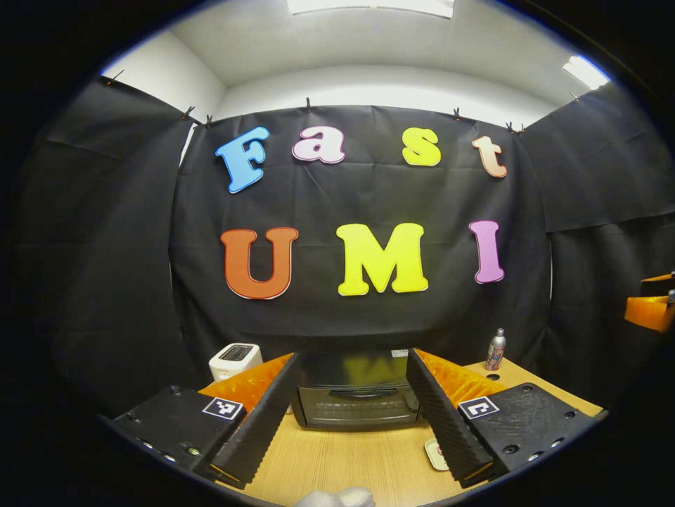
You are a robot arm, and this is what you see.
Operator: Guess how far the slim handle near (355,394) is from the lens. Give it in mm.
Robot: About 335 mm from the camera.
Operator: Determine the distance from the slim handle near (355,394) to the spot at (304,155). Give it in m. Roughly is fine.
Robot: I get 0.93 m.
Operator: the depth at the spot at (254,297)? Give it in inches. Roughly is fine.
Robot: Roughly 30 in from the viewpoint.
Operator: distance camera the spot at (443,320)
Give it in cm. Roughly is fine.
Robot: Close to 72 cm.
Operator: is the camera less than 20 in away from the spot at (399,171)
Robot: no
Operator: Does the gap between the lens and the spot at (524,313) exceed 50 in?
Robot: no
